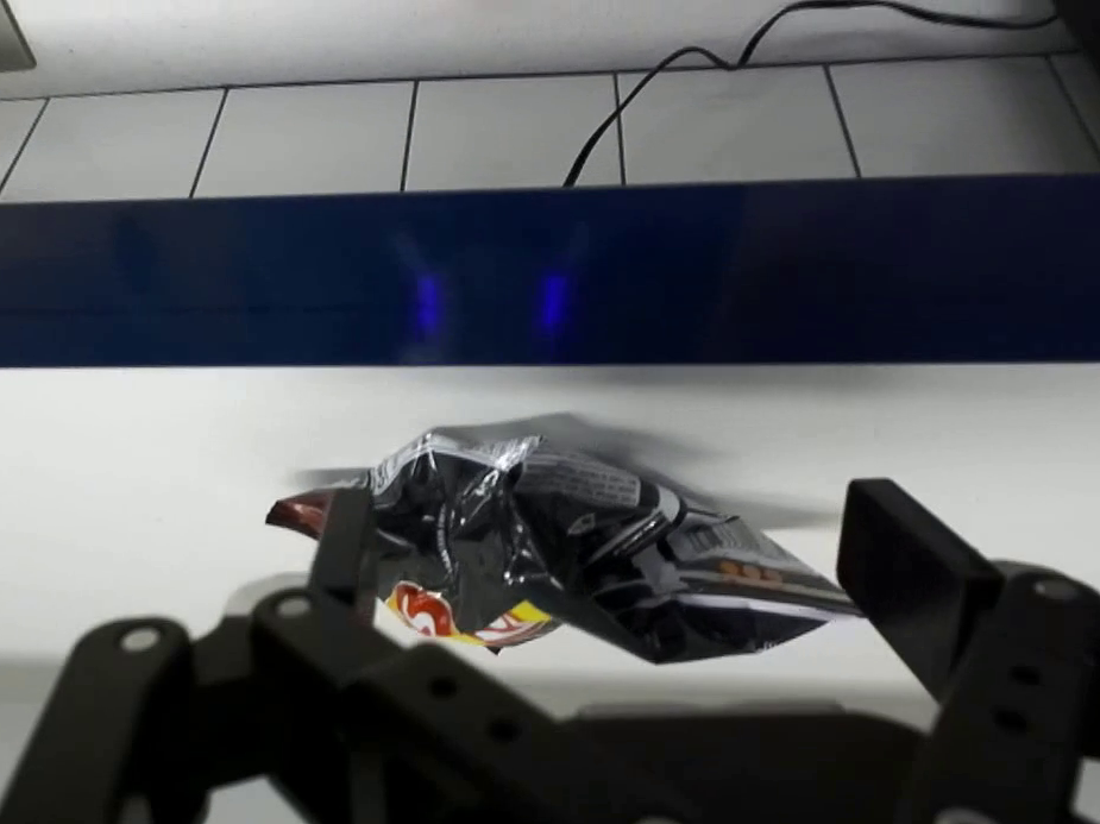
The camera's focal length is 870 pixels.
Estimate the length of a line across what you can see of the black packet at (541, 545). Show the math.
Physical size ≈ 16.7 cm
Edges: (268, 519), (812, 571)
Apparent size = sqrt((812 - 268)^2 + (571 - 519)^2) = 546 px
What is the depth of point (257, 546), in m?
0.34
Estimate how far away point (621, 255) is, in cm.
25.8
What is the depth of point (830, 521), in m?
0.29
